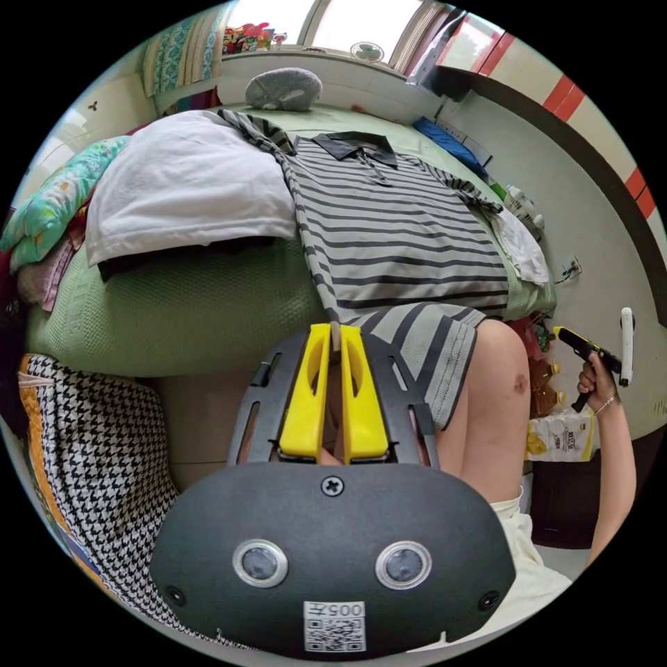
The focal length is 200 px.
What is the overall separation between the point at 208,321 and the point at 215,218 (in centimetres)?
15.1

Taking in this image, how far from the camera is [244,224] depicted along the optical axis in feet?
0.695

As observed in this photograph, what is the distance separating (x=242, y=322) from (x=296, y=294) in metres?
0.094

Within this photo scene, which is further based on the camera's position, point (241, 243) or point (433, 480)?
point (241, 243)

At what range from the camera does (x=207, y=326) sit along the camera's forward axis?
0.864 ft

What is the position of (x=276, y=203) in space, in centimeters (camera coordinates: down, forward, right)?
(-18.6, 22.9, -8.5)

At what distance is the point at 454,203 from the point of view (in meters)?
0.457

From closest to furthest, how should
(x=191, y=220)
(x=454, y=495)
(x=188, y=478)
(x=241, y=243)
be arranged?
(x=454, y=495) → (x=191, y=220) → (x=241, y=243) → (x=188, y=478)

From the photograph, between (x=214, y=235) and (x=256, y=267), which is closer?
(x=214, y=235)

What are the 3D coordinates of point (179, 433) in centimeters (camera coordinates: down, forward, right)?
(38.5, 56.2, -62.4)

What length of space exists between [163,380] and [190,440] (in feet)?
0.894

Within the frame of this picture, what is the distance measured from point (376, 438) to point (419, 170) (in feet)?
2.634

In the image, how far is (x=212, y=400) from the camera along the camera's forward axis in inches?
25.43

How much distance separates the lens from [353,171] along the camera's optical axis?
0.417m

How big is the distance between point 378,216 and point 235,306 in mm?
340

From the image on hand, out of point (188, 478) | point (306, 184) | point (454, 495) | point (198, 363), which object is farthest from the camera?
point (188, 478)

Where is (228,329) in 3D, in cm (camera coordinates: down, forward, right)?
(-1.1, 27.4, -16.8)

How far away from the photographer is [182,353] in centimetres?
26.4

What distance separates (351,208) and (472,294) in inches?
13.32

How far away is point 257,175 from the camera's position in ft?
0.690

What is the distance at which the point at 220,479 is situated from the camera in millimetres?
44

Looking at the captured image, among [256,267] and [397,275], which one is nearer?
[256,267]

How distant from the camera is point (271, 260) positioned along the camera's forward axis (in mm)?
284
